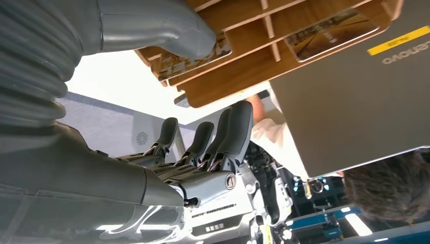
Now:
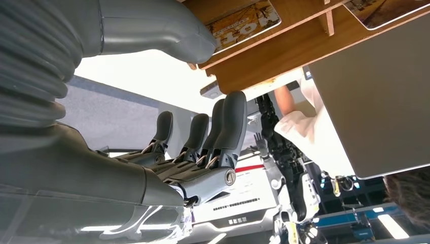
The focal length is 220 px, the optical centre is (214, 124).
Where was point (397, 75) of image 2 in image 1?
[339, 90]
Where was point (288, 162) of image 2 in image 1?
[261, 167]
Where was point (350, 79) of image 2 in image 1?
[303, 92]
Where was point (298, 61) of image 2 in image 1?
[251, 81]
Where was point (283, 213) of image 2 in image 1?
[257, 217]
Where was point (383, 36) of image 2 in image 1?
[328, 58]
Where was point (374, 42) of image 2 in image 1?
[322, 62]
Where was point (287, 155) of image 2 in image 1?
[260, 160]
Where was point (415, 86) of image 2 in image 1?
[351, 100]
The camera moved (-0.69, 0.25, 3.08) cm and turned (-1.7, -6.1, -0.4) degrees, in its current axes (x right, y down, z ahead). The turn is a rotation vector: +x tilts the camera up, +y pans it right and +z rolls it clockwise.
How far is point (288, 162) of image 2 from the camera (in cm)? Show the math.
In image 1: (261, 167)
Lens distortion: small
Without the rotation = (261, 167) rotated by (1.7, 6.1, 0.4) degrees = (286, 162)
Disparity in x = 286 - 288 = -2 px, too small to triangulate
Depth by eye ~ 197.8 cm
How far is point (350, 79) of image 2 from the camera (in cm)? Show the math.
In image 1: (303, 92)
Lens distortion: small
Without the rotation = (303, 92) rotated by (1.7, 6.1, 0.4) degrees = (332, 84)
Disparity in x = 332 - 350 = -18 px
Pixels from centre = 332 - 214 = 118 px
Depth = (focal length * move right - pixels from centre * move ahead) / disparity = (220 * (-0.69) - 118 * 3.08) / (-18) = (-151.8 - 363.44) / (-18) = -515.24 / (-18) = 28.6 cm
